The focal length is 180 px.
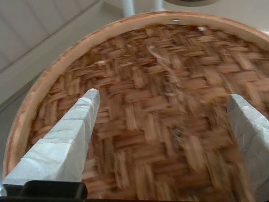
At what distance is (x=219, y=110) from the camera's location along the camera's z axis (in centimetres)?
14.4

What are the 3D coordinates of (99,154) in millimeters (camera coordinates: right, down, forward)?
(-26, 40, 139)

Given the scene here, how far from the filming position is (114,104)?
0.16 meters

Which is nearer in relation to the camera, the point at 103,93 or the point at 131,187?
the point at 131,187

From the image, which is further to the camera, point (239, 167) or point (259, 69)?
point (259, 69)

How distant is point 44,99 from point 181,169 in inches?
5.67

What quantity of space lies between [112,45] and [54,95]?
83mm

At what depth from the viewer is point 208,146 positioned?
5.13 inches

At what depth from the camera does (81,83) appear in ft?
0.61

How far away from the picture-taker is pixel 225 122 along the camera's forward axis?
139 millimetres

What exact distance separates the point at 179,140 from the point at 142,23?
155 millimetres

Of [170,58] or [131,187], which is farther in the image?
[170,58]

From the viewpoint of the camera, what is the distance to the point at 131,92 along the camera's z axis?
16.7 centimetres

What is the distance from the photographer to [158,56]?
7.51 inches

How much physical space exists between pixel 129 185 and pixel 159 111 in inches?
2.42

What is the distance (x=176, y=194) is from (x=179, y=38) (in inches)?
6.38

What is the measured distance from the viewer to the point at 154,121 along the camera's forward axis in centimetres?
14.6

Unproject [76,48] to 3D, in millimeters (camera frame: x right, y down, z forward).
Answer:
(-64, -59, 211)

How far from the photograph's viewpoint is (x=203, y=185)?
0.12m

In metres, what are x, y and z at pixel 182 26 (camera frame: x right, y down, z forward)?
(0.058, -0.092, 0.220)
